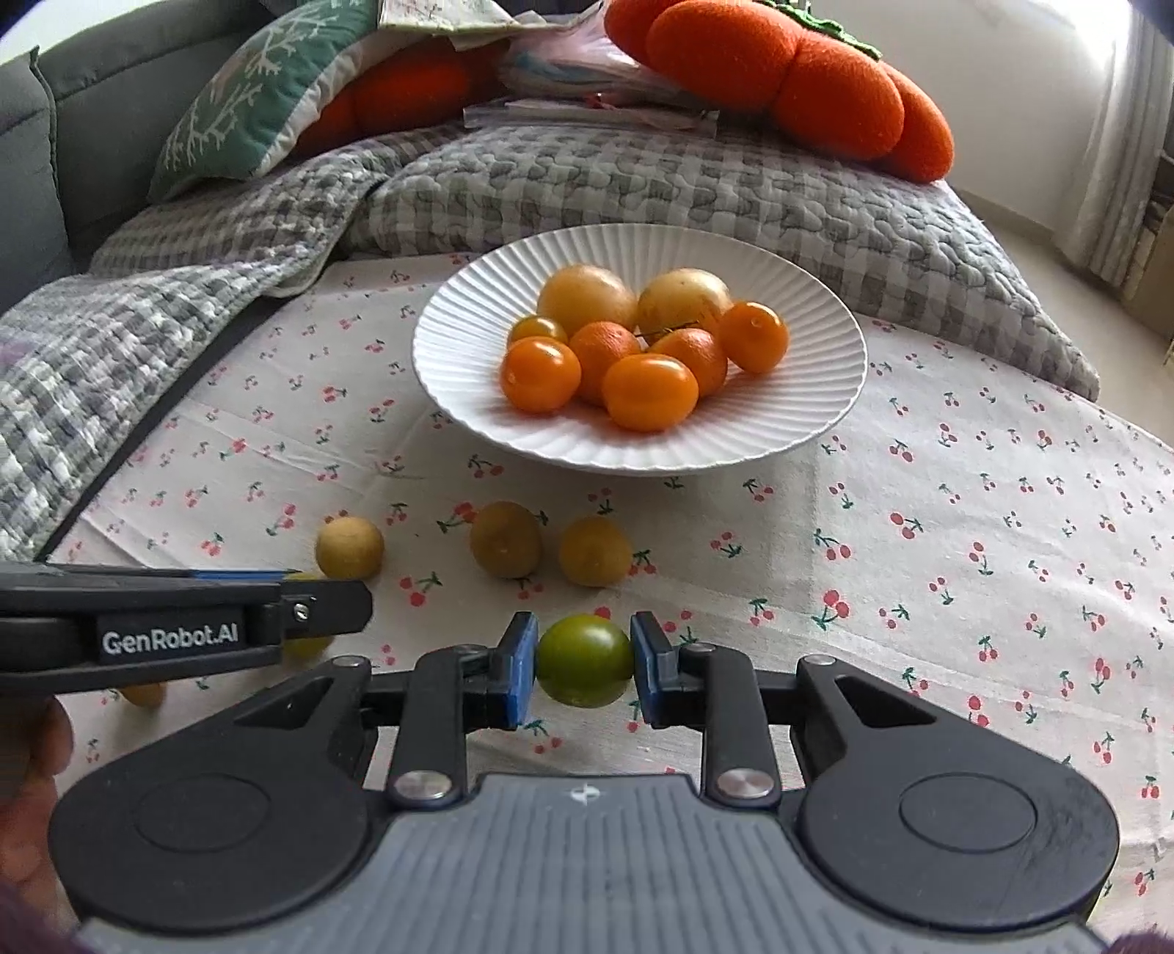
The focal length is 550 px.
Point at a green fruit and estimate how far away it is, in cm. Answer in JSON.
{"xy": [585, 654], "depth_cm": 12.8}
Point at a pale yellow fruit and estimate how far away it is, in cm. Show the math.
Location: (577, 296)
Opposite edges: (535, 306), (634, 293)
Size in the image = sqrt((634 - 535)**2 + (306 - 293)**2) = 100 px
True size ~ 4.9 cm
Depth = focal length * true size / size in the image = 550 * 4.9 / 100 = 26.9 cm
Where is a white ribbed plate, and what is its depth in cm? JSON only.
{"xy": [764, 415], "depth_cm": 21.5}
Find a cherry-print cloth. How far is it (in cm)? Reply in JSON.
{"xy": [976, 538], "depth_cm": 20.6}
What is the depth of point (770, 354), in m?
0.225
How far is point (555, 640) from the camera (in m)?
0.132
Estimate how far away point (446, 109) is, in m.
0.498
